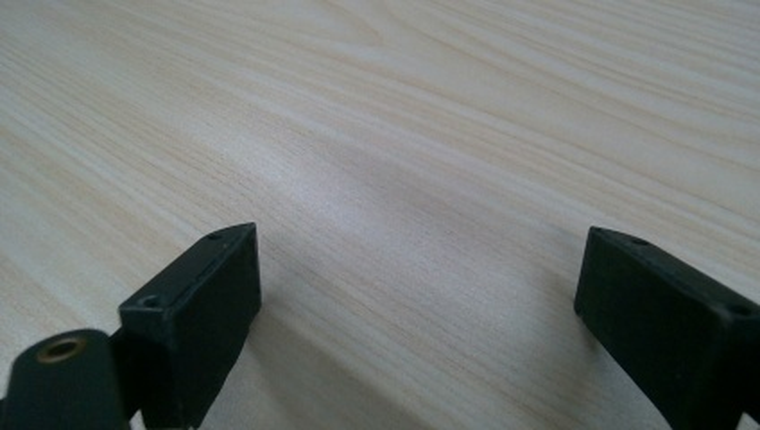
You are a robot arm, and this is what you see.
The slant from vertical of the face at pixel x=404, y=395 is 90°.
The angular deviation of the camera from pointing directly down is 28°.
